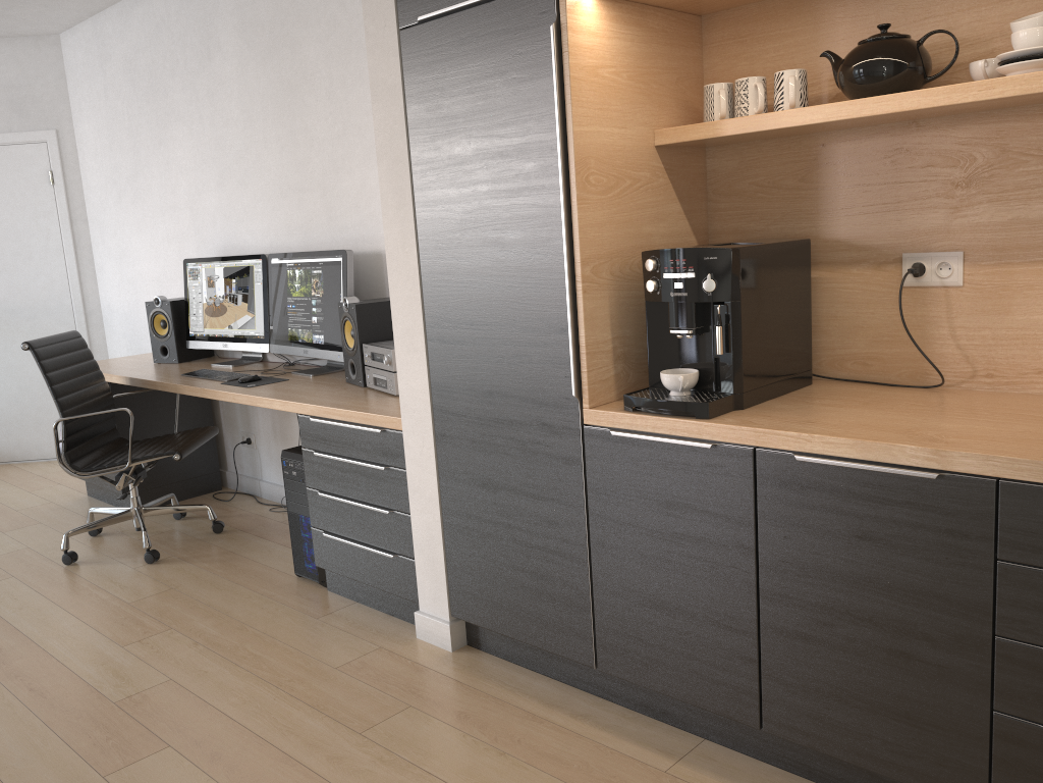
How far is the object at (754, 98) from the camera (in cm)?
234.8
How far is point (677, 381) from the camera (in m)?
2.213
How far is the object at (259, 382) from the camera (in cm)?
389.0
